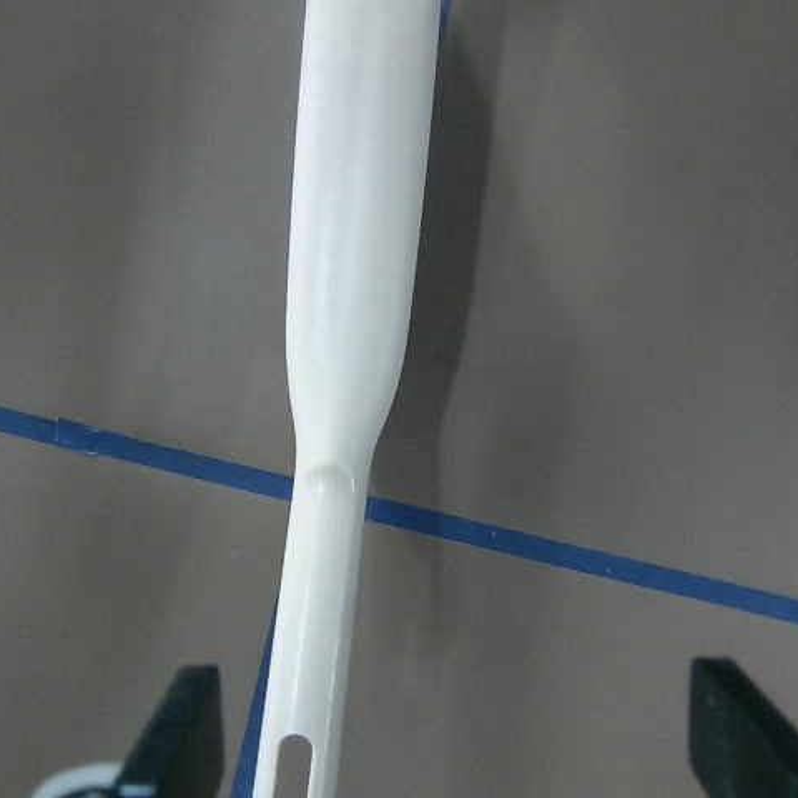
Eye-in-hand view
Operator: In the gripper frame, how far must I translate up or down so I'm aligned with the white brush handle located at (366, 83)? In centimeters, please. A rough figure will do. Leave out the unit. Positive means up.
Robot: 14
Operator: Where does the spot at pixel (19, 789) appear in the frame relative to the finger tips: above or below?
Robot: below
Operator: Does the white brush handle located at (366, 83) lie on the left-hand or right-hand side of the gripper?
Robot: left
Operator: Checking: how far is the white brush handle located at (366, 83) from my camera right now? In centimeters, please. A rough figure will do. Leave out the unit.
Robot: 22
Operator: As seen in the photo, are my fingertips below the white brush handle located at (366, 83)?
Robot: yes
